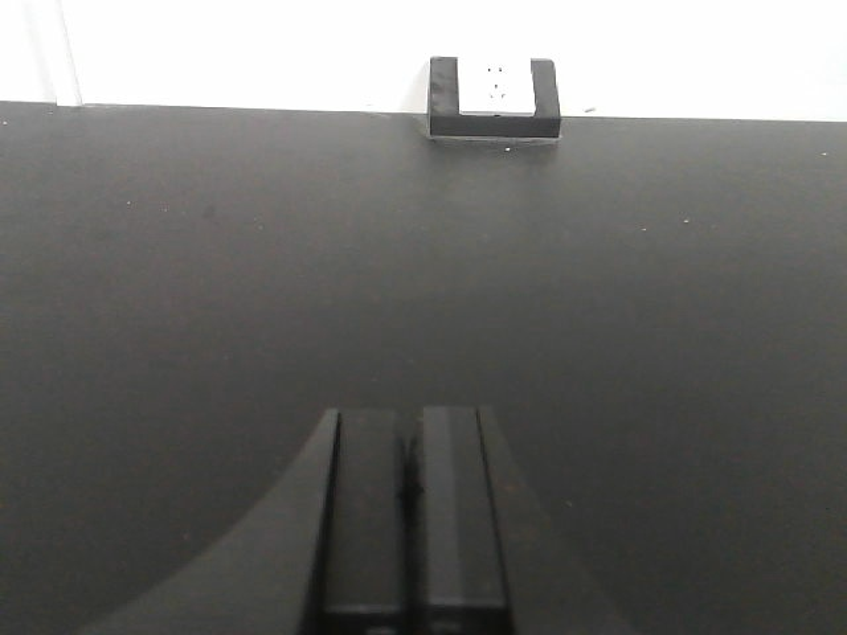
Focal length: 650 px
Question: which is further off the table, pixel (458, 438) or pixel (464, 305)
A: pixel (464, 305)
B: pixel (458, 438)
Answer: B

